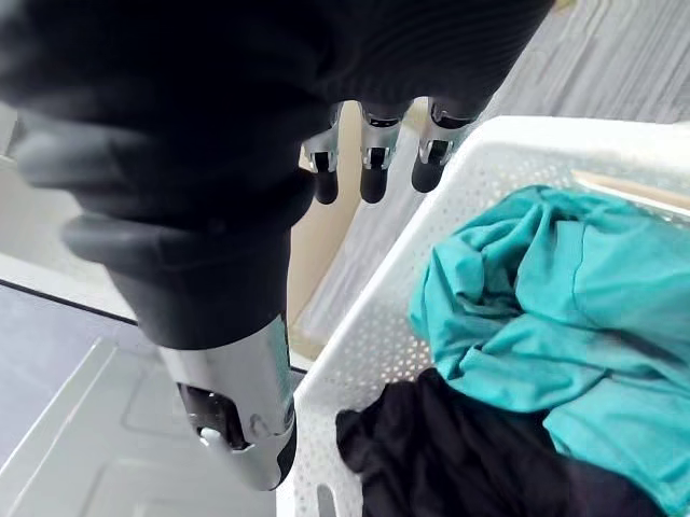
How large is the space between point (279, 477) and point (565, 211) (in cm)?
22.9

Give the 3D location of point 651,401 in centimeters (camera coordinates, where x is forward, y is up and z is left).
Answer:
(17.7, -7.3, -17.5)

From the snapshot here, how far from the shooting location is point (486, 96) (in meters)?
0.092

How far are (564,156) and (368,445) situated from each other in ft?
0.931

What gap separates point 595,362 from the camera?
0.195m

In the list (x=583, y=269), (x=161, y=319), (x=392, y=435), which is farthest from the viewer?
(x=392, y=435)

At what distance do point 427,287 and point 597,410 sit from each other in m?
0.130

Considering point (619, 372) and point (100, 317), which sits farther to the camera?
point (100, 317)

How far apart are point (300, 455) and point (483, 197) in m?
0.293

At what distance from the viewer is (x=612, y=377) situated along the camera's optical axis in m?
0.194

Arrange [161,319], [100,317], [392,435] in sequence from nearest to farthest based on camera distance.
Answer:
1. [161,319]
2. [392,435]
3. [100,317]

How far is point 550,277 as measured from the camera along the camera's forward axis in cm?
20.7

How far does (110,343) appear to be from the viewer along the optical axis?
57.9 centimetres

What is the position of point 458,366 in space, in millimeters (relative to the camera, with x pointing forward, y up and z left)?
(251, -74, -94)

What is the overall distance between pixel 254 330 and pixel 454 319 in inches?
8.23

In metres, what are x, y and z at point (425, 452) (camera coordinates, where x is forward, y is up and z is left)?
(0.273, -0.154, -0.075)

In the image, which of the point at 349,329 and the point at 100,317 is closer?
the point at 349,329

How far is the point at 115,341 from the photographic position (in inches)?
23.01

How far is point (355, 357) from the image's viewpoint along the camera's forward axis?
1.045ft

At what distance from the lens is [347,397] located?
1.089ft

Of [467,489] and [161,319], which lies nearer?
[161,319]

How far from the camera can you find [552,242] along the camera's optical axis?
8.39 inches

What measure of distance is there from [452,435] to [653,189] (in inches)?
8.52
